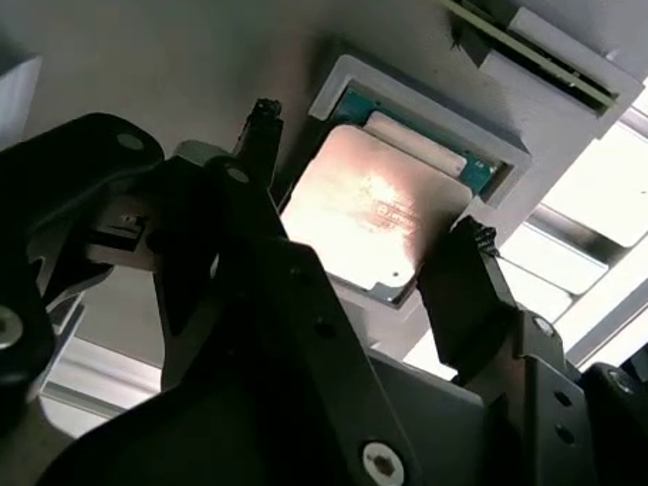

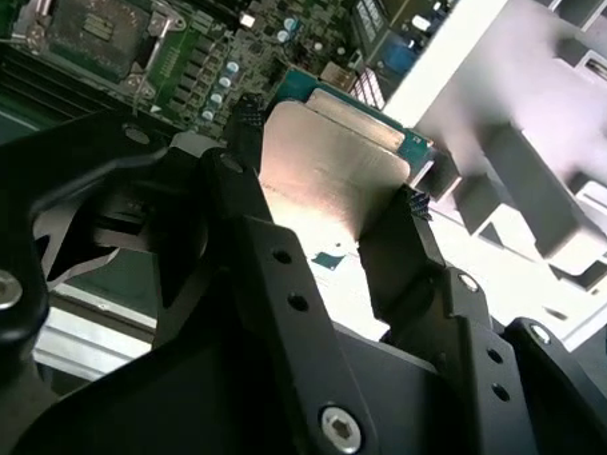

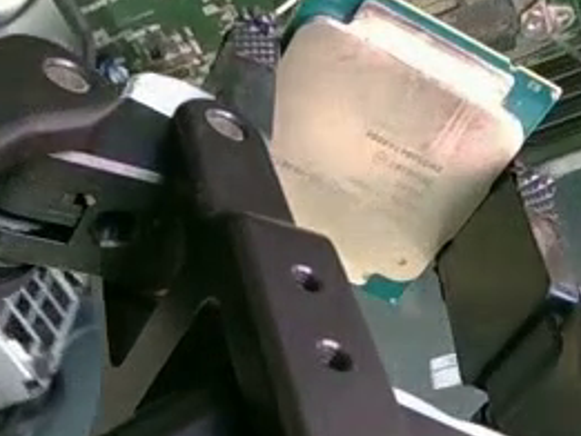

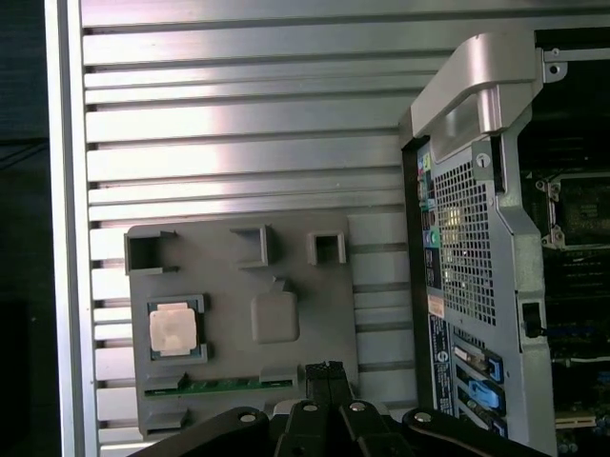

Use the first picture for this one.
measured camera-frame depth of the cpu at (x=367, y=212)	15.2 centimeters
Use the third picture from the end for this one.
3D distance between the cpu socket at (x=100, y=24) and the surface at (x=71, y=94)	5.8 centimeters
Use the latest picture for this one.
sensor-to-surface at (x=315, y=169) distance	38.5 centimeters
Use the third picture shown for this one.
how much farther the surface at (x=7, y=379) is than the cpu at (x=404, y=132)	22.9 centimeters
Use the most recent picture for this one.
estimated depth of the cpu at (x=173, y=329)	35.5 centimeters
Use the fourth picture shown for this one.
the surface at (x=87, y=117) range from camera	38.2 centimeters
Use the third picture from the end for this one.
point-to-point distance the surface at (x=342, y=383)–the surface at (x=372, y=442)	0.8 centimeters
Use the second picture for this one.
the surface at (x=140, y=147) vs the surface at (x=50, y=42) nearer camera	the surface at (x=140, y=147)
